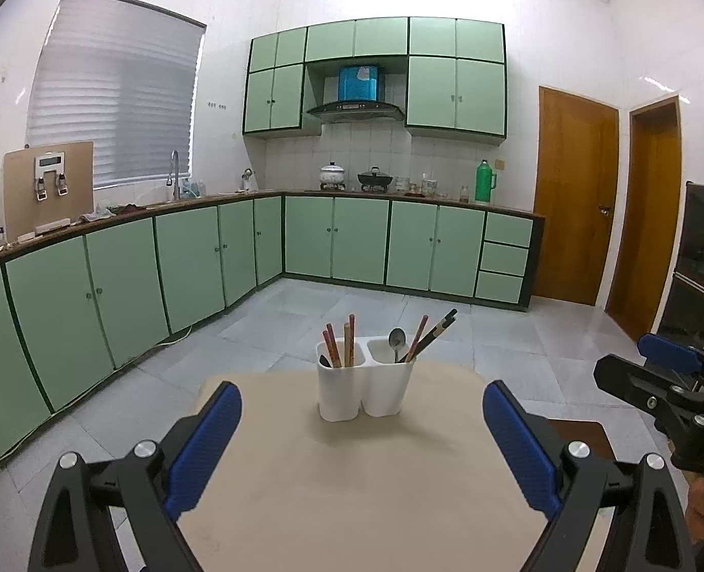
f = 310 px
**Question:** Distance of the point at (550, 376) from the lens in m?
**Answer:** I'd say 1.41 meters.

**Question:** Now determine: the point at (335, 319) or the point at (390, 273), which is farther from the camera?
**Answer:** The point at (390, 273) lies farther out.

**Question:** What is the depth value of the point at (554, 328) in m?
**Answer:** I'd say 1.97 meters.

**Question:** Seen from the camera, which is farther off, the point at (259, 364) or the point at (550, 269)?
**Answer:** The point at (550, 269) is further.

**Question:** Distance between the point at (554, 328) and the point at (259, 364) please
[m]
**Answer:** It's about 2.04 meters.

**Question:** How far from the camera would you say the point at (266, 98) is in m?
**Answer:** 2.46 meters.

